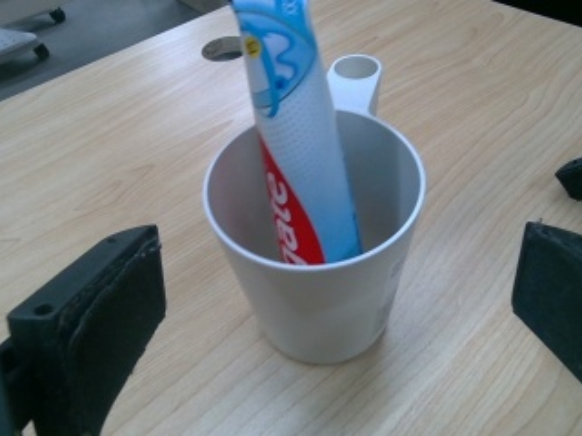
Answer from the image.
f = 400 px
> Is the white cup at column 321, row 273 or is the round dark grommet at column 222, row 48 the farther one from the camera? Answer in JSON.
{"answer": "round dark grommet"}
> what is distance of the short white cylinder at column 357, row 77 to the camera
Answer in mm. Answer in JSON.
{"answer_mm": 180}
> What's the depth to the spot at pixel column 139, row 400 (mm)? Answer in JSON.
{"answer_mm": 189}
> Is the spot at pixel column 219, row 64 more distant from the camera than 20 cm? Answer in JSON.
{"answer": true}
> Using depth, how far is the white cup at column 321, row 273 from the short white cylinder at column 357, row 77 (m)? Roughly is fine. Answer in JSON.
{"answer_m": 0.10}
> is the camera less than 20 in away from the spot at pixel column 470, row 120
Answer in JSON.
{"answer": true}
